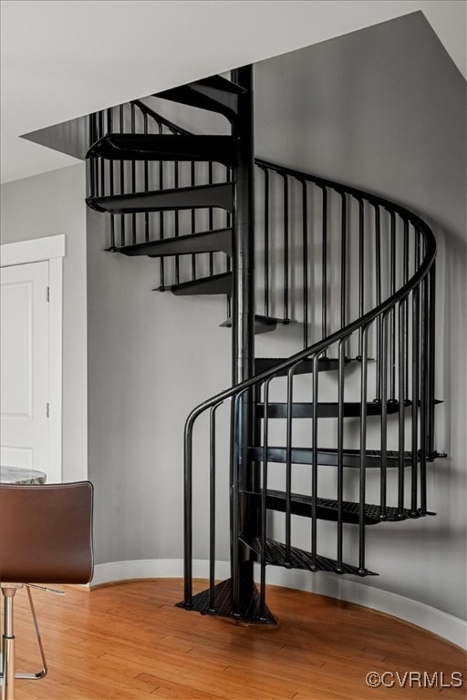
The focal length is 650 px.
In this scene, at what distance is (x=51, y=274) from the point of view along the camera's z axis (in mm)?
4238

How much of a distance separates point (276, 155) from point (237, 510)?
2228 mm

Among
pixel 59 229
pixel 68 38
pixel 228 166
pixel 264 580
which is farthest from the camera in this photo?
pixel 59 229

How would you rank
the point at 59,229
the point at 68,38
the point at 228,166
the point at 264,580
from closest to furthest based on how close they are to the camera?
1. the point at 68,38
2. the point at 264,580
3. the point at 228,166
4. the point at 59,229

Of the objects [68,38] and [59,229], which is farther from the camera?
[59,229]

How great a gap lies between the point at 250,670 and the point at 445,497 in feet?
4.17

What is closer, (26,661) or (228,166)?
(26,661)

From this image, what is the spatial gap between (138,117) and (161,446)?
2.11 meters

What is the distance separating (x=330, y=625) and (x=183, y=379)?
173 cm

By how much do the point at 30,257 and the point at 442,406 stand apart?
2.79 meters

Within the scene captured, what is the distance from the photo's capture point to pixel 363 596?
3.61m

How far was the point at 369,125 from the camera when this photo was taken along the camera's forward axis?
3.70 metres

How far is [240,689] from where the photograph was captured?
264 cm

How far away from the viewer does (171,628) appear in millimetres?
3291

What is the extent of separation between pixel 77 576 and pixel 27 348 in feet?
8.13

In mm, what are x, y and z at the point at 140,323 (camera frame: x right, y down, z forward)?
(-605, -176, 4281)

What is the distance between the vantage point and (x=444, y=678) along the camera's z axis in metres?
2.77

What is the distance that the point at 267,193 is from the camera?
391 centimetres

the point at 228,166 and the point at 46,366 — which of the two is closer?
the point at 228,166

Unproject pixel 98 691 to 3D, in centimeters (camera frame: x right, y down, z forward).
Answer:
(-54, 137, 262)

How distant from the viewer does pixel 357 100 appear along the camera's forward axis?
3762mm

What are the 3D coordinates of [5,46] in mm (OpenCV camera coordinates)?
(-849, -1135, 2441)

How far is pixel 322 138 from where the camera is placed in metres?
3.90
